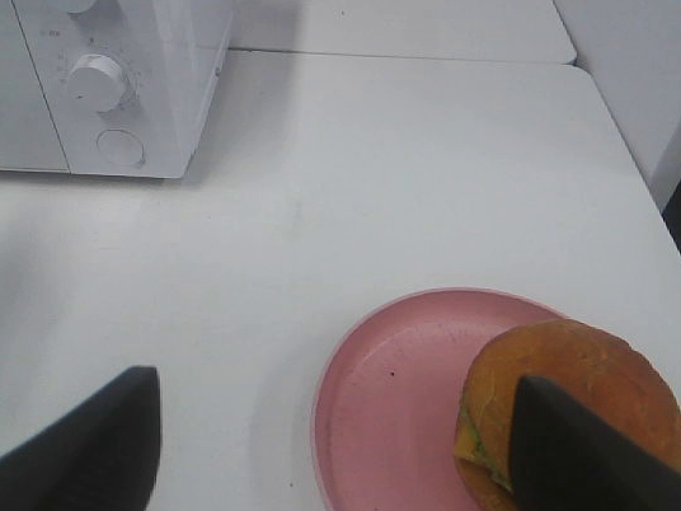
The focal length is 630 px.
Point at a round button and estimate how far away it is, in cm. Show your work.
Pixel: (121, 149)
Edge pixels: (98, 148), (142, 148)
Apparent size = 142 - 98 = 44 px
True size ~ 3.5 cm
Depth = focal length * true size / apparent size = 630 * 3.5 / 44 = 50.1 cm
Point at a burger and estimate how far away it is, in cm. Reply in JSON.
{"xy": [610, 378], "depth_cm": 29.2}
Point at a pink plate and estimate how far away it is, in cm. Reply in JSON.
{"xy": [400, 507], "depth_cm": 34.0}
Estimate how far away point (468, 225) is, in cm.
51.1
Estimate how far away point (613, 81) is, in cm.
63.2
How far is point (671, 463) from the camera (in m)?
0.283
